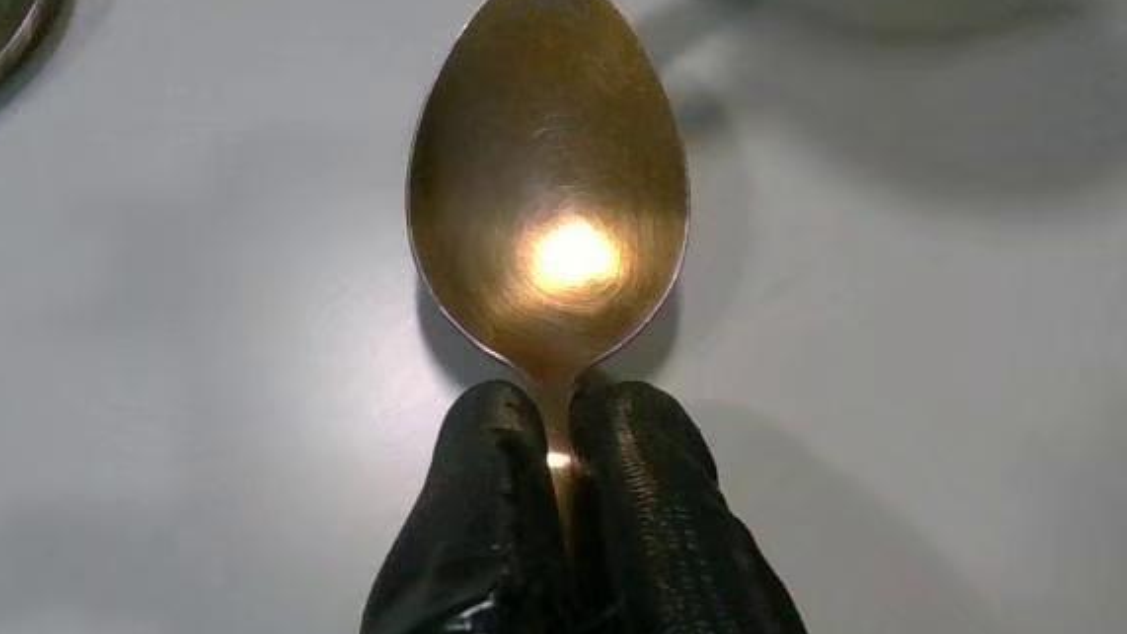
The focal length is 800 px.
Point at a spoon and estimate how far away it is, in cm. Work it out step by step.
Location: (545, 174)
Edges: (409, 198), (664, 299)
Size in pixels = √((664 − 409)² + (299 − 198)²) = 274 px
Real size ≈ 4.1 cm
Distance from the camera = focal length × real size ÷ size in pixels = 800 × 4.1 ÷ 274 = 12.0 cm
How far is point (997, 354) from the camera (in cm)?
12.6
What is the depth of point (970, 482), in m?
0.12
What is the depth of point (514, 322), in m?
0.12
